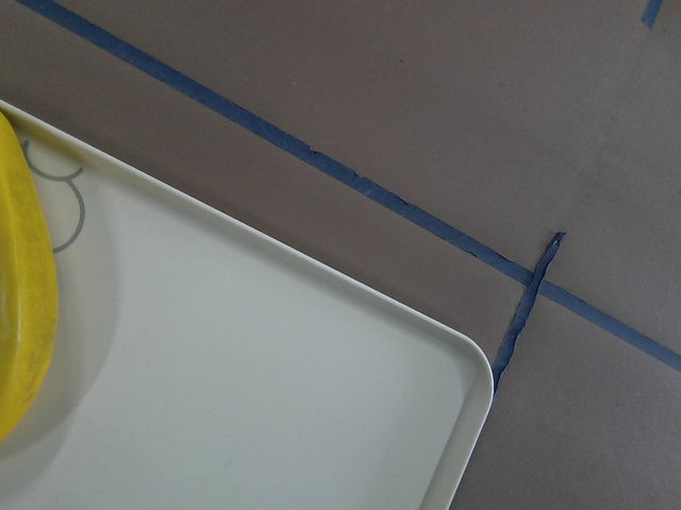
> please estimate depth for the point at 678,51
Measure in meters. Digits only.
0.357
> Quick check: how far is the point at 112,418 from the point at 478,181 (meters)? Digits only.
0.254
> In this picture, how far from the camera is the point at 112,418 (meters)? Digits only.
0.261
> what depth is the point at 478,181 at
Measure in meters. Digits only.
0.316
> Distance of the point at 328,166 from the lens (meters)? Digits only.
0.295
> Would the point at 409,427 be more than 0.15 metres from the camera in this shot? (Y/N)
Y.
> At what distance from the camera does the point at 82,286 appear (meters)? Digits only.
0.262
